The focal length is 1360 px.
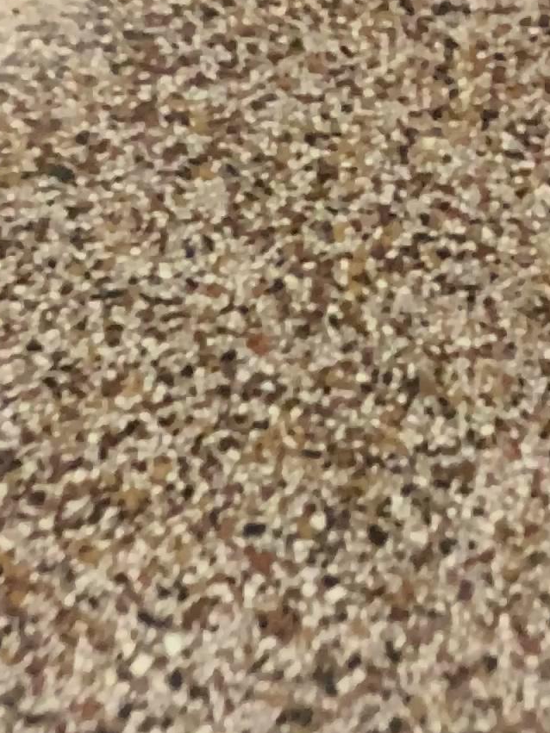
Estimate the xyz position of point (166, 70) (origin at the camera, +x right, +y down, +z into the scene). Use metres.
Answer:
(-0.13, -0.36, 1.63)

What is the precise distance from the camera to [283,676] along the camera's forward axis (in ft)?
3.93

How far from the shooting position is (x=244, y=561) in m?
1.26

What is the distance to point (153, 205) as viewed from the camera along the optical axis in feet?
4.93

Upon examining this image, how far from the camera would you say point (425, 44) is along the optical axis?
170 cm

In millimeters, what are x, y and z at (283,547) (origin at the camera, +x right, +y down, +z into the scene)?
(8, 170, 1272)

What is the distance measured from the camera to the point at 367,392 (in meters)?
1.38

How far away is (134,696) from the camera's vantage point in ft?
3.86

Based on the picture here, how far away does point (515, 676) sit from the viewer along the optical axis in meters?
1.22

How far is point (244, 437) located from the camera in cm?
134

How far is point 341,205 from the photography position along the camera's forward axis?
153 cm
